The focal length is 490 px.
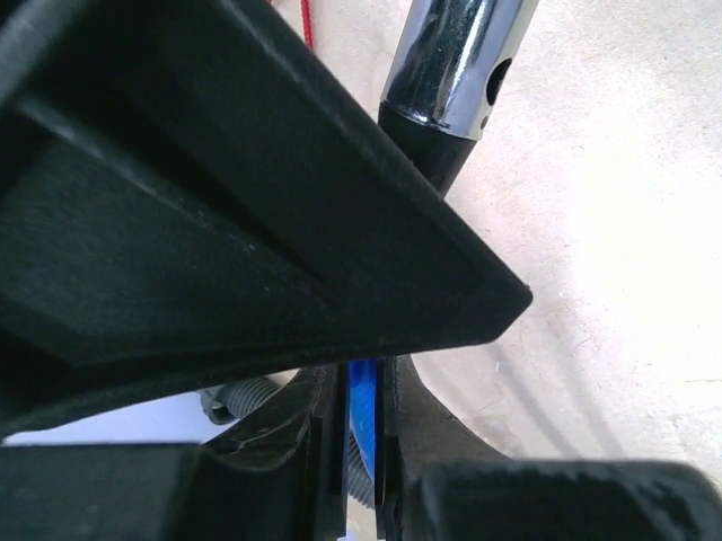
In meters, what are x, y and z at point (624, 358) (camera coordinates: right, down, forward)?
(0.167, 0.056, 0.297)

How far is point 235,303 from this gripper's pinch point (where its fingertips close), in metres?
0.08

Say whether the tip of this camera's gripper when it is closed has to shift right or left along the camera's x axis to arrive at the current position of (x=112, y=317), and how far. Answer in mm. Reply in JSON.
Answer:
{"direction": "left", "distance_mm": 39}

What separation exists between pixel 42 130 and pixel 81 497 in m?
0.04

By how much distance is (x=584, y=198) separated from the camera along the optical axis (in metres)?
0.27

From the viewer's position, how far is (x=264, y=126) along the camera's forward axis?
0.07 metres

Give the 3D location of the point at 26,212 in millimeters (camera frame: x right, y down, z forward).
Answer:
(-43, -8, 65)

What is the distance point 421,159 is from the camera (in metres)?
0.11

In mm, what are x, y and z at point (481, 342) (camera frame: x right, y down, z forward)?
(24, 14, 94)

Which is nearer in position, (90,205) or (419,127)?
(90,205)

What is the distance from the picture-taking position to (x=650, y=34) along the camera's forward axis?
8.90 inches

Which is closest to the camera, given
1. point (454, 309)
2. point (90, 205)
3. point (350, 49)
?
point (90, 205)

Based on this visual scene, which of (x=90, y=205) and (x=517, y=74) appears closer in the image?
(x=90, y=205)

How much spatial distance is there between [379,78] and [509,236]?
133mm

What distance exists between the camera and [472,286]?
0.286 feet

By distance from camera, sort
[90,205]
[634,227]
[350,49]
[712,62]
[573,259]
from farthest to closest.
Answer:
[350,49] > [573,259] > [634,227] > [712,62] > [90,205]

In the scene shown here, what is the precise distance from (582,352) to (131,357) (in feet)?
0.98

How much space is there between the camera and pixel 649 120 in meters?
0.24

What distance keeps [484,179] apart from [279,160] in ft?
0.83

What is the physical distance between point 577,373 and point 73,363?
0.31 metres

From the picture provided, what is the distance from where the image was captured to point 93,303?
0.07 metres

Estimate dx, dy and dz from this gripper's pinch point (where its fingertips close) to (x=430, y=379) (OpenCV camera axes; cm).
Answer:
(5.5, 6.5, 25.0)

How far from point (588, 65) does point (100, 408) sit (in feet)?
0.87

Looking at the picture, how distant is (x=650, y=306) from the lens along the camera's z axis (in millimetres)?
275

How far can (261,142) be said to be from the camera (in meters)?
0.07

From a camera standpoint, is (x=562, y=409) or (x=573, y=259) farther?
(x=562, y=409)

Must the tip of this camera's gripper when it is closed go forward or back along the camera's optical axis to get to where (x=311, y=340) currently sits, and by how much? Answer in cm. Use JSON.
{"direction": "back", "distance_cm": 6.4}
